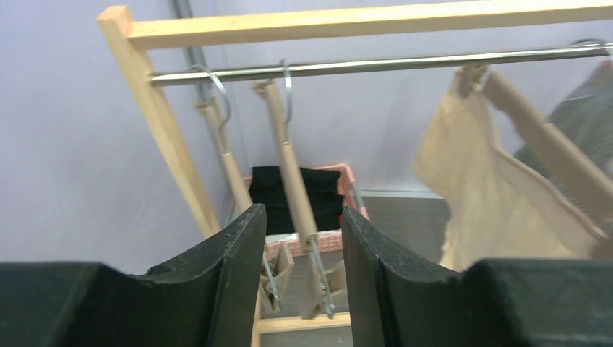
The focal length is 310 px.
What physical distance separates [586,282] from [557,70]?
2.508 ft

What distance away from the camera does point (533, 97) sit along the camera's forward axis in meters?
0.650

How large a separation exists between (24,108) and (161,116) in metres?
0.146

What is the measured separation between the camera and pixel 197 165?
66.3cm

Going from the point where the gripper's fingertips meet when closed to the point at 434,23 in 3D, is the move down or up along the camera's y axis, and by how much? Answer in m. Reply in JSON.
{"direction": "up", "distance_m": 0.121}

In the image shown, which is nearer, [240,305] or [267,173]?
[240,305]

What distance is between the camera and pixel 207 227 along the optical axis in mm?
337

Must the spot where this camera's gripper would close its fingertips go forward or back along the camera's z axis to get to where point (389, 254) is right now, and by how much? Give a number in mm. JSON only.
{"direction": "back", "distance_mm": 64}

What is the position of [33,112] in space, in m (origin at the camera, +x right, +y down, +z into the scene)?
(-0.252, -0.058, 0.285)

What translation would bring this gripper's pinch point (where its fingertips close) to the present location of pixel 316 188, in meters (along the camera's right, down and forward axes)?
(0.030, 0.014, 0.635)

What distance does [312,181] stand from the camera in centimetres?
78.5

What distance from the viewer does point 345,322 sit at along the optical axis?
61.8cm

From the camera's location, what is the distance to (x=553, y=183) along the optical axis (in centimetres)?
29.9

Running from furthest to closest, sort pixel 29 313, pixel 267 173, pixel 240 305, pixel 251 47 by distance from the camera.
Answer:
1. pixel 267 173
2. pixel 251 47
3. pixel 240 305
4. pixel 29 313

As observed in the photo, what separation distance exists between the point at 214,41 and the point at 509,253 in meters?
0.380

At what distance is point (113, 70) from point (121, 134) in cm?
8.1

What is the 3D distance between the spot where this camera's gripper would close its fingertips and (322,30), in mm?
132

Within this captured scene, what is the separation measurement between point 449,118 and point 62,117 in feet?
1.418

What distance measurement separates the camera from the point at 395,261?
8.1cm

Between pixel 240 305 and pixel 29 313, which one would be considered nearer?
pixel 29 313

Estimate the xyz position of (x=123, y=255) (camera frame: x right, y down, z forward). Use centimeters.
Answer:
(-25.0, 11.0, 42.5)

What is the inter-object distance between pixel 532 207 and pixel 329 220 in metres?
0.459

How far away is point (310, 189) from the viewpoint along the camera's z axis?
78.4cm

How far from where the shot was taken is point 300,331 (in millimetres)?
624

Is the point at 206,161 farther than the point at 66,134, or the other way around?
the point at 206,161

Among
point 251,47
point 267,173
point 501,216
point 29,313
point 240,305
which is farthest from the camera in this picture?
point 267,173

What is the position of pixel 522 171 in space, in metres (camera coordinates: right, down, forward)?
(0.219, -0.004, 0.313)
